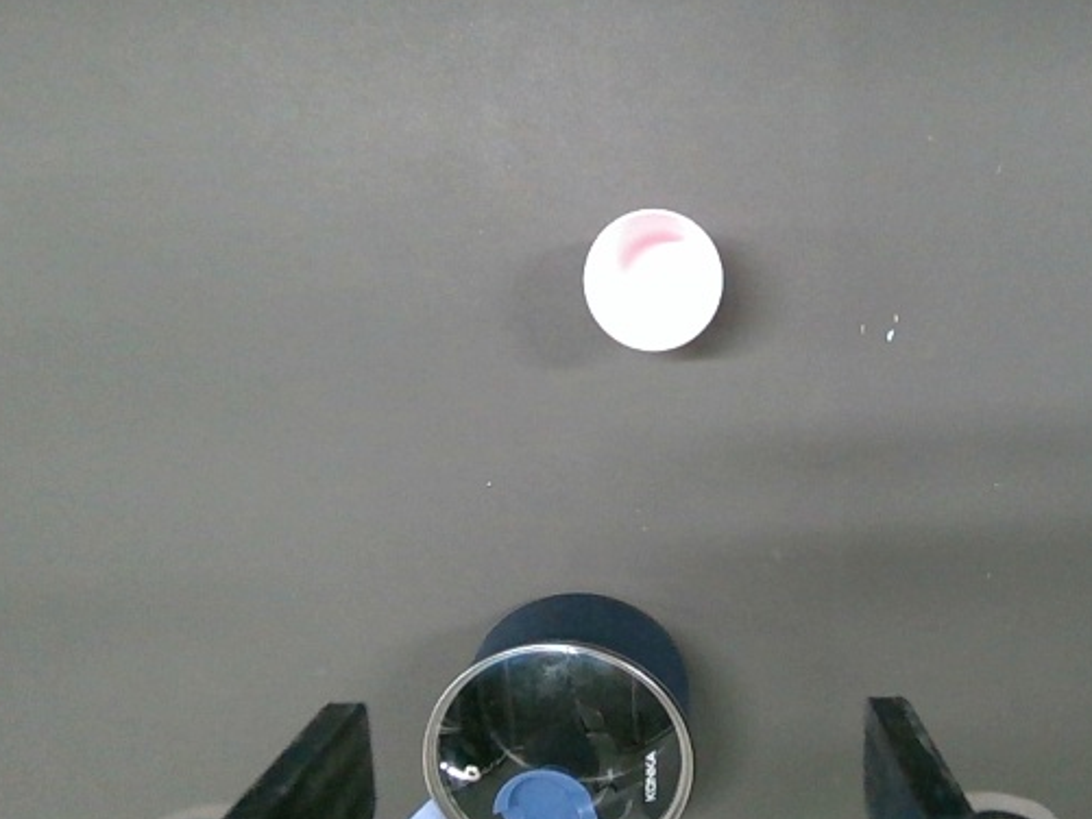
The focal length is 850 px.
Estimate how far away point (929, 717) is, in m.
0.61
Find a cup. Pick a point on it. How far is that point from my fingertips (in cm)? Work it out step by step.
Where the fingertips would meet: at (621, 755), depth ≈ 16.4 cm
Cup: at (650, 282), depth ≈ 51.2 cm
Forward = object depth - fingertip depth = 51.2 - 16.4 = 34.8 cm
Right of the fingertips ≈ -0.4 cm
Down from the fingertips ≈ -15.6 cm
Total distance = √(forward² + right² + down²) = √(34.8² + (-0.4)² + (-15.6)²) = 38.1 cm
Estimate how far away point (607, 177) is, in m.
0.53
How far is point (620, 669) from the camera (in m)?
0.53
